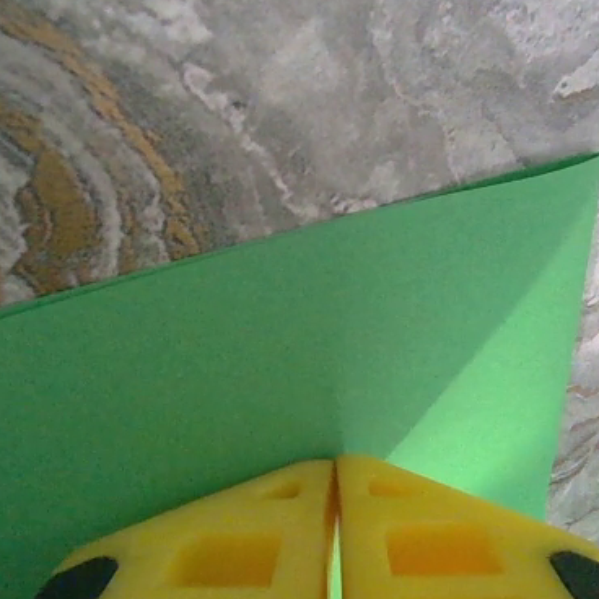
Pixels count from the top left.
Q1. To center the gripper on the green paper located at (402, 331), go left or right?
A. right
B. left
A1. A

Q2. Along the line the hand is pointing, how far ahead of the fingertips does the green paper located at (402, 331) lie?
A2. 6 mm

